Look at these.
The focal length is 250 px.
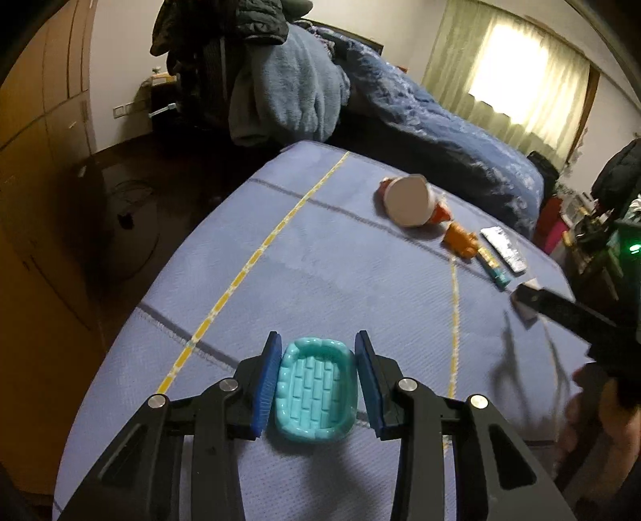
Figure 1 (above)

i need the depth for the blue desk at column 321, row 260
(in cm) 18.0 cm
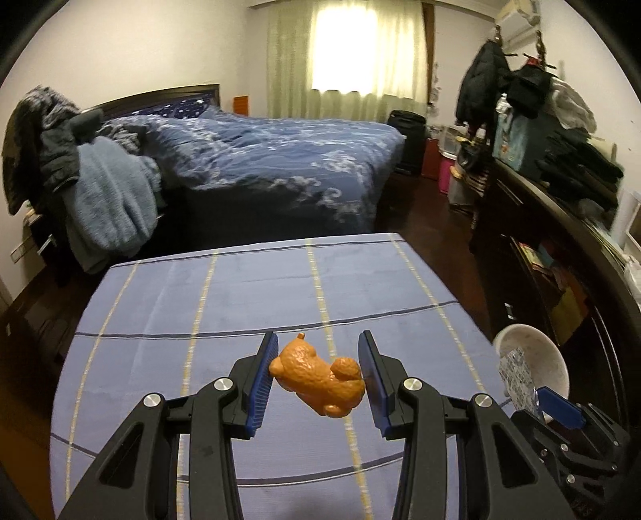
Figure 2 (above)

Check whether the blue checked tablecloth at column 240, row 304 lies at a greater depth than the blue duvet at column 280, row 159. nope
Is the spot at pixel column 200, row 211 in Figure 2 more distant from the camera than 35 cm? yep
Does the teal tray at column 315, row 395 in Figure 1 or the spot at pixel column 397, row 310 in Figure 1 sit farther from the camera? the spot at pixel column 397, row 310 in Figure 1
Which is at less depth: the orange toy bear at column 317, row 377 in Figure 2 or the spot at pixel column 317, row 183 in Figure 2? the orange toy bear at column 317, row 377 in Figure 2
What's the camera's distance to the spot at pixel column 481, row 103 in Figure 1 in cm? 190.7 cm
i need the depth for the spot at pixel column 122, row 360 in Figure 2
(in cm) 21.6 cm
